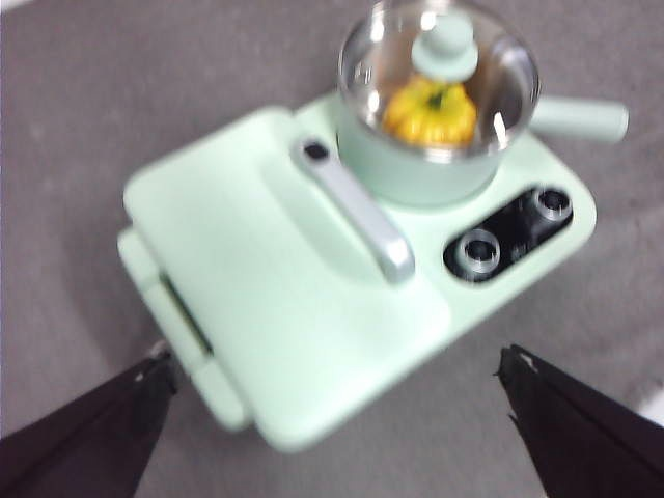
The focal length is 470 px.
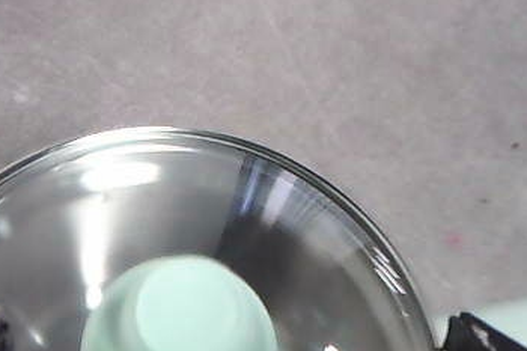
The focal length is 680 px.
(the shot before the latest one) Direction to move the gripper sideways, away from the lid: left.
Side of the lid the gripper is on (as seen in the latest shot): right
